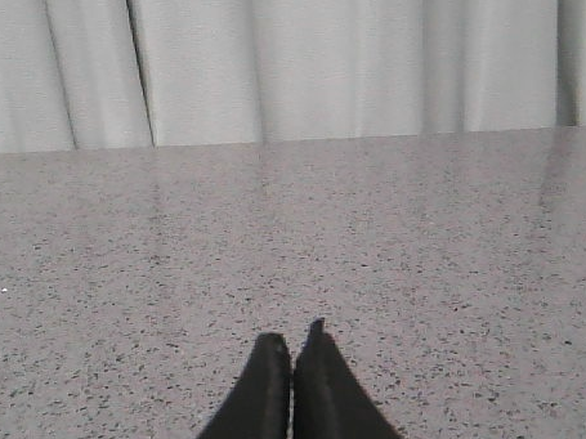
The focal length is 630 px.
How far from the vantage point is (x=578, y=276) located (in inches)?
13.73

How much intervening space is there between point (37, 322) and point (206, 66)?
30.8 centimetres

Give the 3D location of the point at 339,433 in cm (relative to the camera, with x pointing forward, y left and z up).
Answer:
(8.2, -0.6, -2.7)

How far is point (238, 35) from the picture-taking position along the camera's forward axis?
0.56 meters

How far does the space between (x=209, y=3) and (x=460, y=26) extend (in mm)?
233

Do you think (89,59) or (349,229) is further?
(89,59)

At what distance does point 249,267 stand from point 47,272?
118 millimetres

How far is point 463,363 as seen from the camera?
0.918 feet

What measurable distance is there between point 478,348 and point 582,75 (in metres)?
0.43

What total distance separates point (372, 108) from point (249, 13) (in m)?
0.14

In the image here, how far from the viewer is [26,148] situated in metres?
0.57

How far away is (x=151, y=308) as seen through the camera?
33.1 centimetres

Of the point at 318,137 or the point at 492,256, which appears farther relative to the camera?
the point at 318,137

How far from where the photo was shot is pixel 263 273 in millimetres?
362

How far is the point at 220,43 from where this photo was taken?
0.56 m

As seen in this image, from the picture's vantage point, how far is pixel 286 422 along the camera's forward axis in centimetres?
8.8

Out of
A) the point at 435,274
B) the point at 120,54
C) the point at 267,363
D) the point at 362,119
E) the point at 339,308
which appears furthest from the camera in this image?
the point at 362,119

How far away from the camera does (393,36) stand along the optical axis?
0.57m

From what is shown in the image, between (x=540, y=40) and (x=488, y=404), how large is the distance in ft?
1.44

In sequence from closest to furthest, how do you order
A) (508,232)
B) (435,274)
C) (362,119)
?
1. (435,274)
2. (508,232)
3. (362,119)

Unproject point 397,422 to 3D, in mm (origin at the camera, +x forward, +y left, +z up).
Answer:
(246, -40, -78)

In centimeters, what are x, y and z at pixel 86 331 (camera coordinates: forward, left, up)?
(31.4, 10.1, -5.5)

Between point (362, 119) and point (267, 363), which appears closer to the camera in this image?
point (267, 363)
